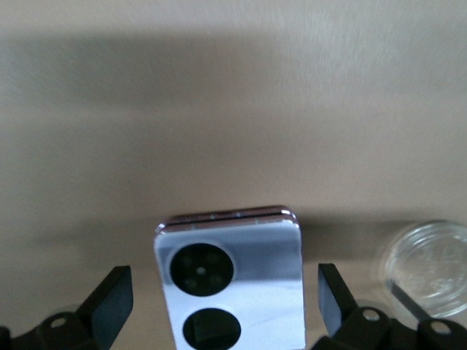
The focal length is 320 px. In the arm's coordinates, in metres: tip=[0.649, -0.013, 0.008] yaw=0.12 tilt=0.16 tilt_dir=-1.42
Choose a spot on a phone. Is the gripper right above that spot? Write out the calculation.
Phone: at (230, 264)
Where the gripper would land: (225, 264)
Gap right in the image ~ 0.002 m
Gap up in the image ~ 0.000 m
Image right, in the arm's axes = (cos(yaw), sin(yaw)) = (cos(0.12), sin(0.12)) = (0.993, 0.120)
Image up, in the arm's axes = (-sin(yaw), cos(yaw)) = (-0.120, 0.993)
Move = gap right * image right + gap up * image up = 0.002 * (0.993, 0.120) + 0.000 * (-0.120, 0.993) = (0.002, 0.000) m
Goal = tip + move = (0.649, -0.013) + (0.002, 0.000) = (0.651, -0.013) m
Length of the move = sqrt(0.002**2 + 0.000**2) = 0.002 m
Lined up (within 0.02 m)? 0.002 < 0.02, so yes
